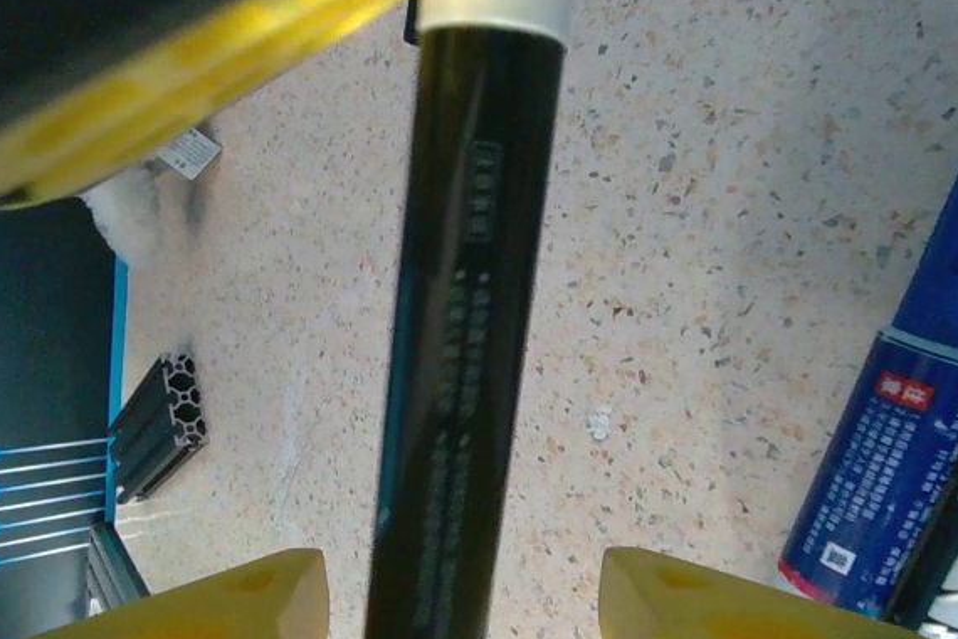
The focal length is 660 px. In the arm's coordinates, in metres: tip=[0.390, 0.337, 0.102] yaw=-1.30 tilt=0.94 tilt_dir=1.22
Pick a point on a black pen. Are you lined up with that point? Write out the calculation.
Black pen: pixel (459, 347)
Where the gripper would land, going straight down: (747, 491)
Error right in the picture ~ 0.026 m, after correcting for the viewing angle (in raw pixels, the point is left of the landing spot)
Error up in the picture ~ 0.032 m
Picture right, in the arm's axes = (cos(yaw), sin(yaw)) = (cos(-1.30), sin(-1.30)) = (0.267, -0.964)
Picture up, in the arm's axes = (-sin(yaw), cos(yaw)) = (0.964, 0.267)
Move = error right * picture right + error up * picture up = 0.026 * (0.267, -0.964) + 0.032 * (0.964, 0.267) = (0.038, -0.017) m
Target = tip + move = (0.390, 0.337) + (0.038, -0.017) = (0.428, 0.320) m
Distance to move = sqrt(0.038**2 + (-0.017)**2) = 0.042 m
Lined up (within 0.02 m)? 0.042 >= 0.02, so no
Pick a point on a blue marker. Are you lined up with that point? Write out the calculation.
Blue marker: pixel (896, 414)
Where the gripper would land, going straight down: (747, 491)
Error right in the picture ~ 0.035 m
Error up in the picture ~ 0.021 m
Picture right, in the arm's axes = (cos(yaw), sin(yaw)) = (cos(-1.30), sin(-1.30)) = (0.267, -0.964)
Picture up, in the arm's axes = (-sin(yaw), cos(yaw)) = (0.964, 0.267)
Move = error right * picture right + error up * picture up = 0.035 * (0.267, -0.964) + 0.021 * (0.964, 0.267) = (0.030, -0.028) m
Target = tip + move = (0.390, 0.337) + (0.030, -0.028) = (0.420, 0.309) m
Distance to move = sqrt(0.030**2 + (-0.028)**2) = 0.041 m
Lined up (within 0.02 m)? 0.041 >= 0.02, so no
